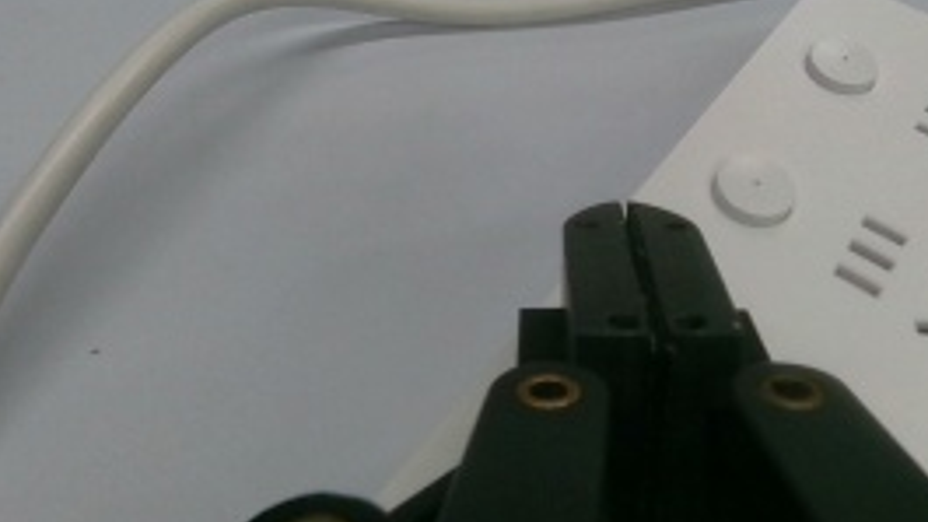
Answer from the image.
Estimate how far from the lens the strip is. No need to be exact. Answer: ~14 cm
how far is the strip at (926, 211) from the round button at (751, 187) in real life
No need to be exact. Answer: ~3 cm
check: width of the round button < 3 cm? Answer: yes
